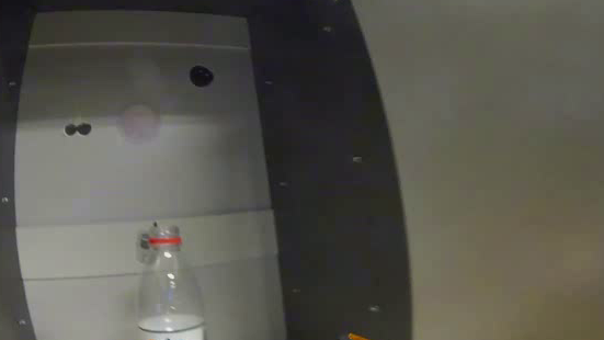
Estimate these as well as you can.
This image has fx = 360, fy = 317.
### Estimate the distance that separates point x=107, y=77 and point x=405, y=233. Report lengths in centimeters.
It comes to 43.4 cm.

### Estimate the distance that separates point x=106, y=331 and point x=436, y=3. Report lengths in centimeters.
It comes to 52.8 cm.

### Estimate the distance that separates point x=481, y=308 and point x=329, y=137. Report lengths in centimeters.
It comes to 24.3 cm.

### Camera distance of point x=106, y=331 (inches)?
Depth: 13.8 in.

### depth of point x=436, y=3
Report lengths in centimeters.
Roughly 22.7 cm from the viewpoint.

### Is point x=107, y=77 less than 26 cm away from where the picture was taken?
No.

